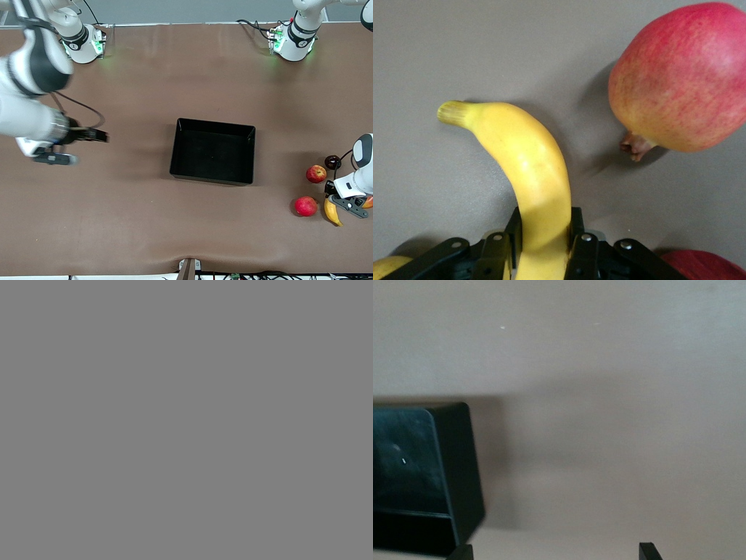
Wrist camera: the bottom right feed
Tell me whether the jaws would still fall short of the box at pixel column 461, row 477 once pushed 14 cm along their axis. Yes.
Which way should I jog the tool to line it up with the box at pixel column 461, row 477, left or right? Left.
